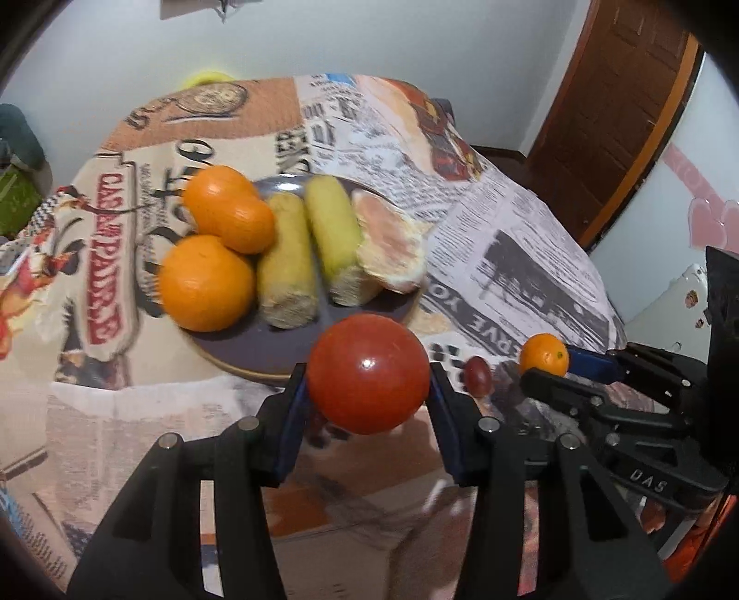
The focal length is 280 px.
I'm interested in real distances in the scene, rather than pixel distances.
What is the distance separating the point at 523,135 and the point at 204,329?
7.771 feet

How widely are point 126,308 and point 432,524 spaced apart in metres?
0.251

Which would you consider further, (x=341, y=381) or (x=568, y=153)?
(x=568, y=153)

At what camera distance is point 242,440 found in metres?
0.066

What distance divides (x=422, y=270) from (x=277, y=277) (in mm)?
89

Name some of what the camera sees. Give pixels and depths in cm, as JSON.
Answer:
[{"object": "newspaper-print tablecloth", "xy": [508, 240], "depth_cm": 27.2}, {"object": "tomato", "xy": [368, 373], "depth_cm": 8.9}, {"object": "peeled pomelo chunk", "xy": [390, 243], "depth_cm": 18.4}, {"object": "grape", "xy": [478, 376], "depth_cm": 17.0}, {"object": "dark plate", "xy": [259, 356], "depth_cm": 15.7}]

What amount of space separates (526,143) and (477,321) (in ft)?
7.341

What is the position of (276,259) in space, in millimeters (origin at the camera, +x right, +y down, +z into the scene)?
(-57, -23, 165)

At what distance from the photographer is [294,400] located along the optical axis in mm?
88

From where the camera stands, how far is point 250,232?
0.149 m

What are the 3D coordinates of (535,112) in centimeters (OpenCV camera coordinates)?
(122.4, -137.2, 150.3)

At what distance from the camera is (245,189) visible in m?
0.171

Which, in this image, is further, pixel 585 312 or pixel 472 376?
pixel 585 312

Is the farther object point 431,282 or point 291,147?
point 291,147

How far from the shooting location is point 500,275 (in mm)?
244

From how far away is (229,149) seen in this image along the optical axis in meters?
0.300

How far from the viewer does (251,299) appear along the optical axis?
16.3cm

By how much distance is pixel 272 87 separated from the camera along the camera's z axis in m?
0.395
